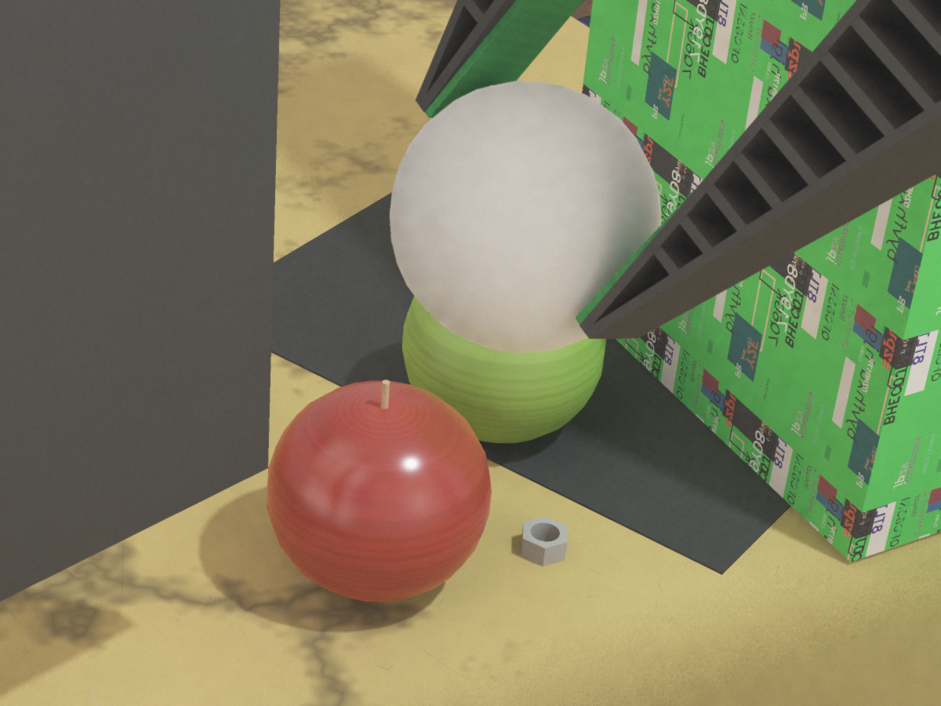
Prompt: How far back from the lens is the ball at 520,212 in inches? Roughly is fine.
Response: 15 inches.

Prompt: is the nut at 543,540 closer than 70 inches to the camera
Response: Yes.

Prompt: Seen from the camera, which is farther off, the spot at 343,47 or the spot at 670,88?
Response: The spot at 343,47.

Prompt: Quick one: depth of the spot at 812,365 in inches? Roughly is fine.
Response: 29 inches.

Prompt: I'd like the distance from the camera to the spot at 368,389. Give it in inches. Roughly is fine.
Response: 27 inches.

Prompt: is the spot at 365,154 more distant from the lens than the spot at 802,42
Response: Yes.

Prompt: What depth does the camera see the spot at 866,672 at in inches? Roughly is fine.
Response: 27 inches.

